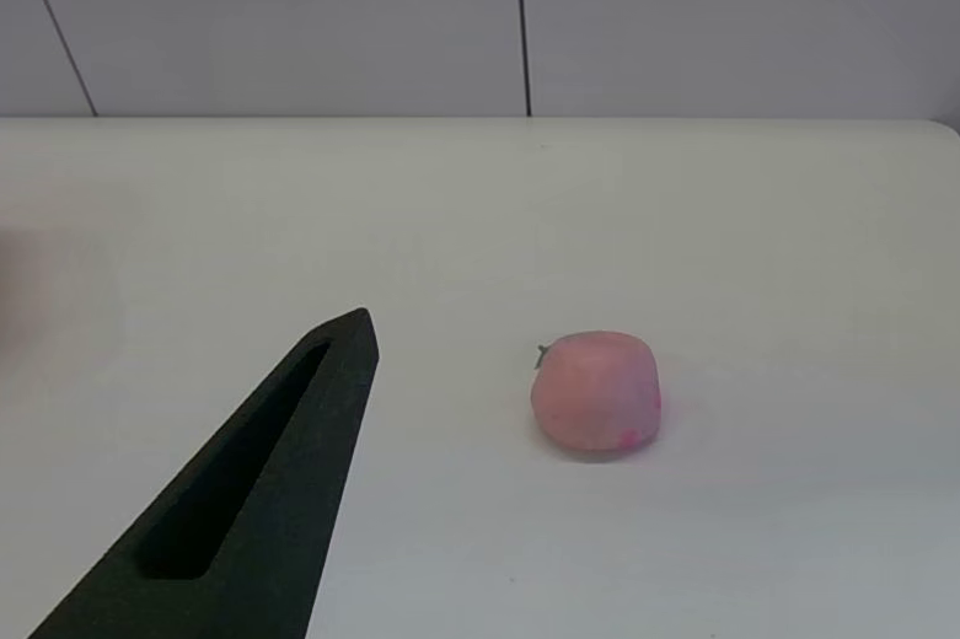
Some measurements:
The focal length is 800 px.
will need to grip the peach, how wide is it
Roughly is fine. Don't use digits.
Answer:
Seven centimetres.
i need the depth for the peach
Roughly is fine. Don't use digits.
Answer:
Thirty-eight centimetres.
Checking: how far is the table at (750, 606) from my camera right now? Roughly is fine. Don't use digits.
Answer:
Thirty-three centimetres.
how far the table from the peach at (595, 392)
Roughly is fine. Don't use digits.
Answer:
Twelve centimetres.
